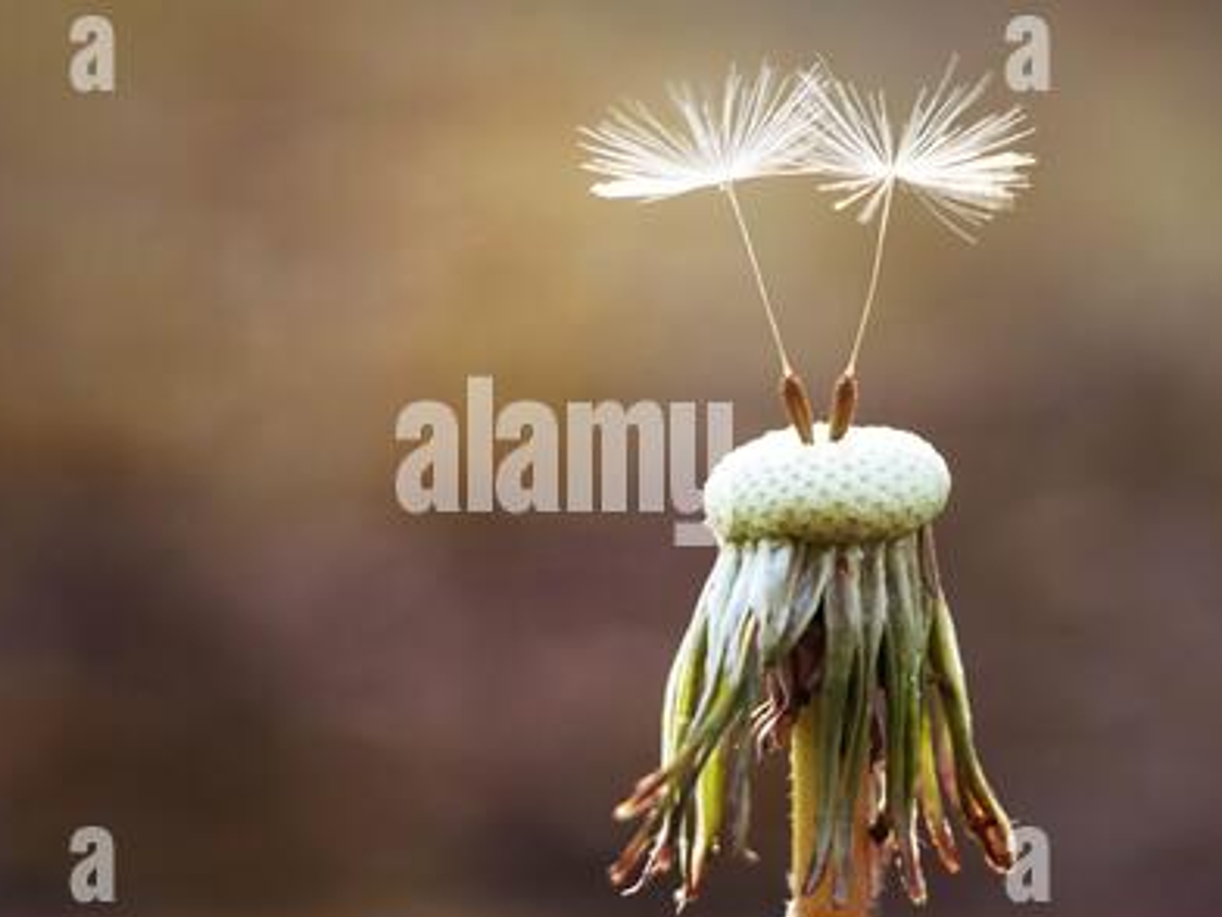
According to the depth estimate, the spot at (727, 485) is 12 cm from the camera.
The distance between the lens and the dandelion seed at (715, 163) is 14 cm.
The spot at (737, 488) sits 12 cm from the camera.
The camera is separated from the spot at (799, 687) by 12 cm.
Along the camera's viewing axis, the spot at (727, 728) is 12 cm out.
